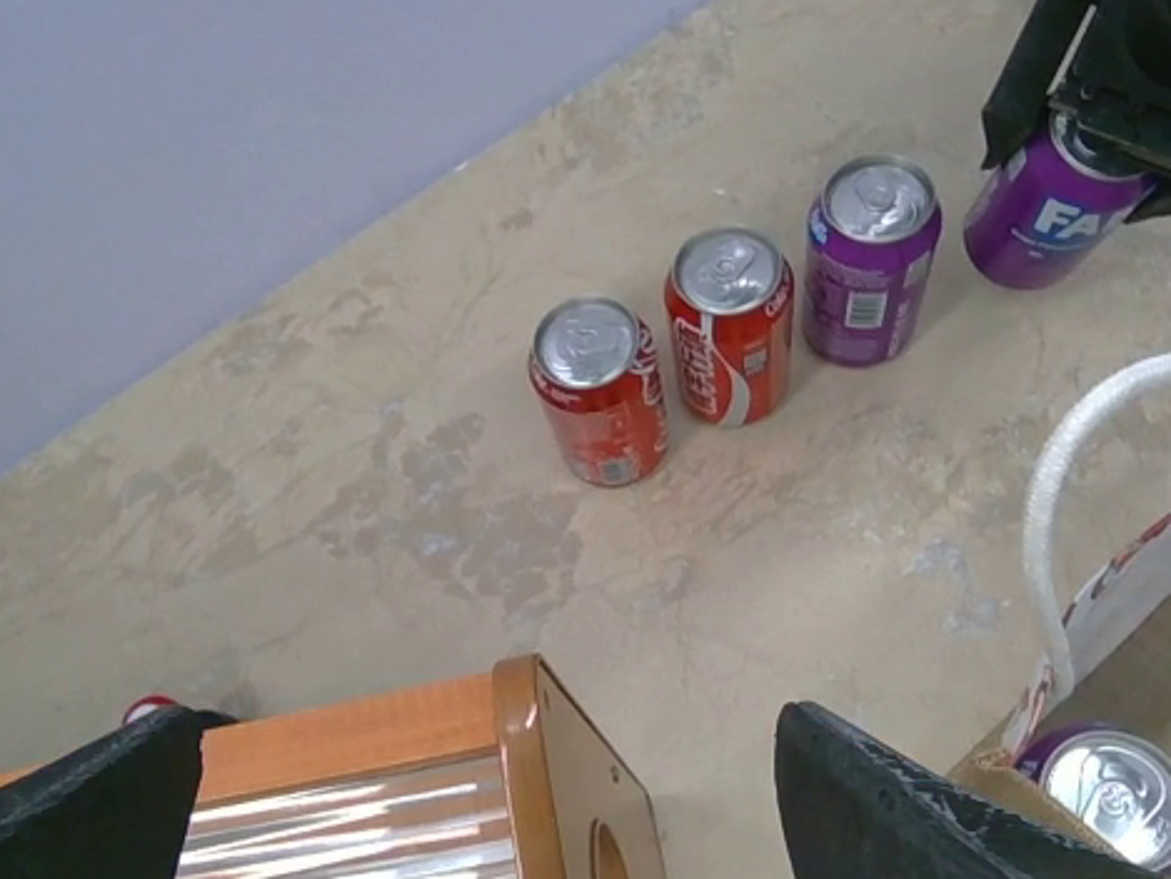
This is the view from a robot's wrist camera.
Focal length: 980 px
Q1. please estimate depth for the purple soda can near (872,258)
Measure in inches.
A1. 18.7 inches

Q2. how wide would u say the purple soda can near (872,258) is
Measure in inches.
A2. 2.4 inches

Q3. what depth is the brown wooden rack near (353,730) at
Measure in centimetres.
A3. 24.7 centimetres

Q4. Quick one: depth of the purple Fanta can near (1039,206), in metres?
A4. 0.451 metres

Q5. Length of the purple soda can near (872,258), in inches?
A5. 4.5 inches

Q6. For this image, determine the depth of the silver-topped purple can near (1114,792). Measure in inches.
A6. 14.4 inches

